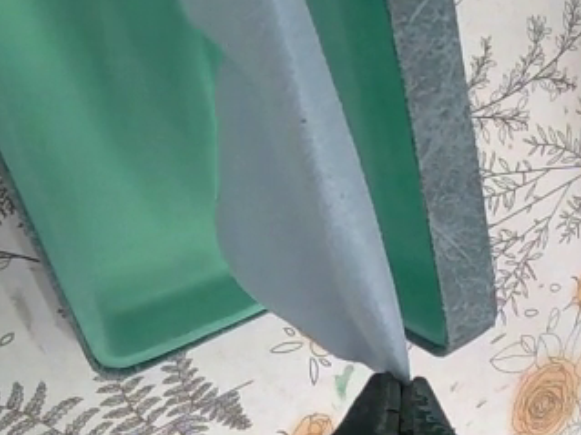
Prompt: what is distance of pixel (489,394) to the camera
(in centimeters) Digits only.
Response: 28.0

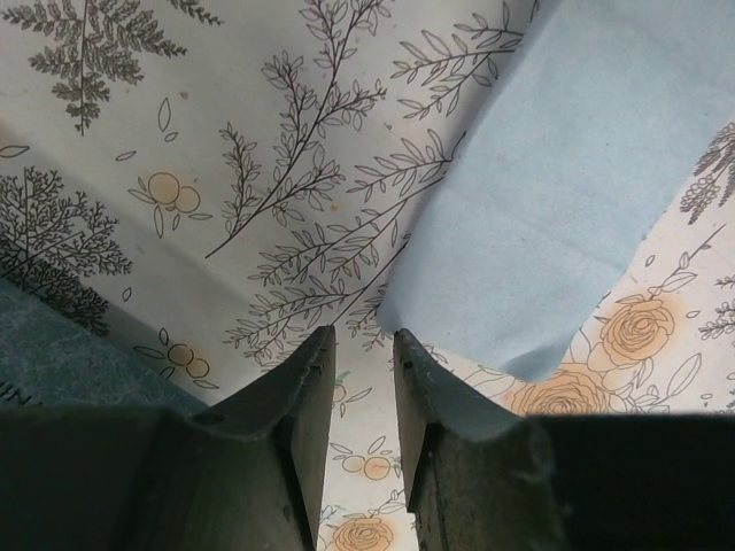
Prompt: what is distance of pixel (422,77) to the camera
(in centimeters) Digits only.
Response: 12.9

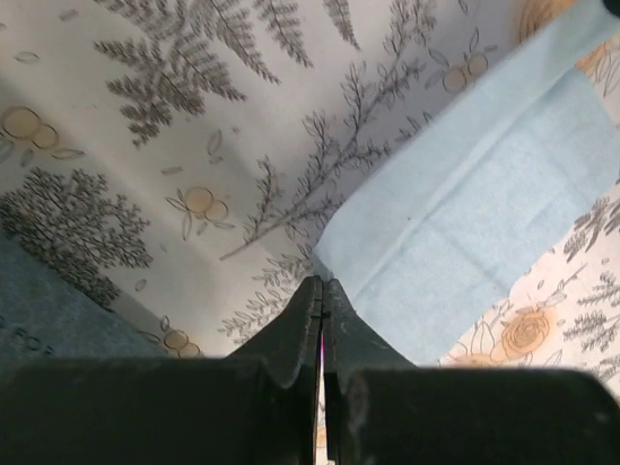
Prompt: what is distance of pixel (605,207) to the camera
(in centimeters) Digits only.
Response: 19.9

